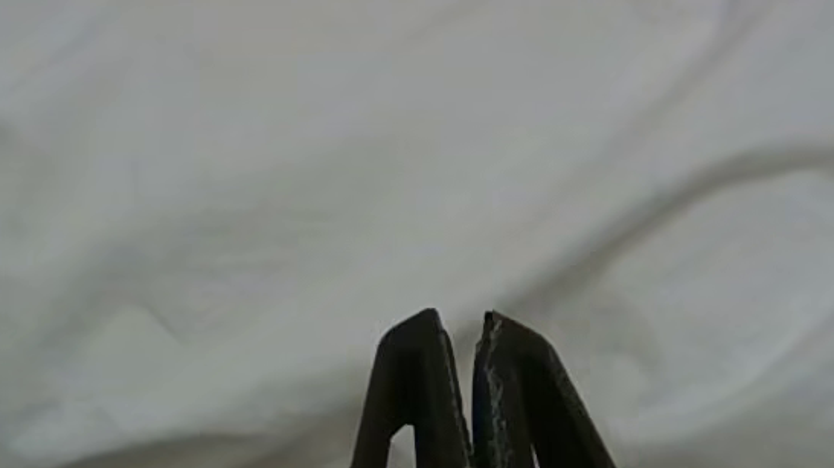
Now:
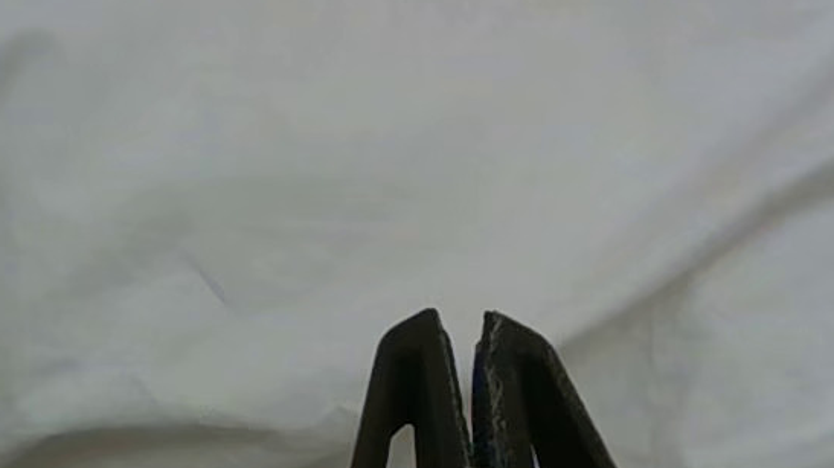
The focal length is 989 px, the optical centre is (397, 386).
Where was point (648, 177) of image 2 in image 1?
[551, 188]
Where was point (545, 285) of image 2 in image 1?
[472, 297]
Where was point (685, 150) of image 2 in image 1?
[580, 158]
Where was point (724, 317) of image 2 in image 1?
[636, 301]
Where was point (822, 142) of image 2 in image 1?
[696, 136]
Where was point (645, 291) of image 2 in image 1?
[560, 289]
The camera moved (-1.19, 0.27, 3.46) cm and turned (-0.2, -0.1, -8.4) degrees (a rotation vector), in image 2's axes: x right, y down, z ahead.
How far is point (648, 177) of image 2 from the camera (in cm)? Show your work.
Same point in image 1: (551, 188)
Lens distortion: small
Without the rotation = (551, 188) rotated by (0.2, 0.1, 8.4) degrees = (580, 209)
Disparity in x = 580 - 648 = -68 px
Pixels from centre = 580 - 397 = 183 px
Depth = (focal length * move right - pixels from centre * move ahead) / disparity = (989 * (-1.19) - 183 * 3.46) / (-68) = (-1176.91 - 633.18) / (-68) = -1810.09 / (-68) = 26.6 cm
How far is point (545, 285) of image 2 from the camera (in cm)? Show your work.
Same point in image 1: (472, 297)
Lens distortion: small
Without the rotation = (472, 297) rotated by (0.2, 0.1, 8.4) degrees = (486, 306)
Disparity in x = 486 - 545 = -59 px
Pixels from centre = 486 - 397 = 89 px
Depth = (focal length * move right - pixels from centre * move ahead) / disparity = (989 * (-1.19) - 89 * 3.46) / (-59) = (-1176.91 - 307.94) / (-59) = -1484.85 / (-59) = 25.2 cm
